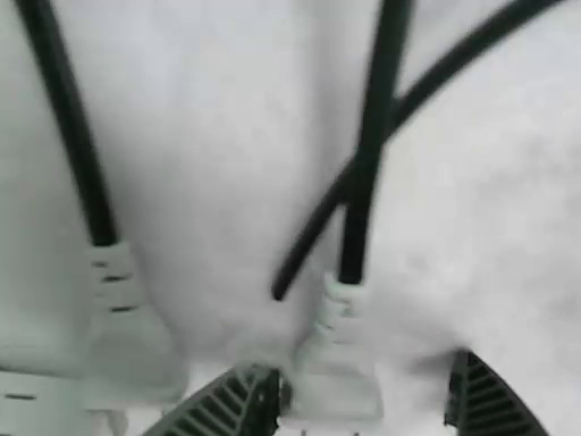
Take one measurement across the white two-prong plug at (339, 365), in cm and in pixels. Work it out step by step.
Actual span ≈ 1.9 cm
Edge pixels: (291, 361), (374, 369)
Span in pixels = sqrt((374 - 291)^2 + (369 - 361)^2) = 83 px
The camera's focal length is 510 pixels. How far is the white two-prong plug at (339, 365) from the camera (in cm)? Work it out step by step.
Distance = focal length * actual span / span in pixels = 510 * 1.9 / 83 = 11.7 cm
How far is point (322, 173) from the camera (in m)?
0.094
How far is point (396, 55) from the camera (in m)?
0.073
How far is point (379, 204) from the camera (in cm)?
9.5
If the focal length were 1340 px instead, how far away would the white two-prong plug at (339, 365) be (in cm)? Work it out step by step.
Distance = focal length * actual span / span in pixels = 1340 * 1.9 / 83 = 30.7 cm
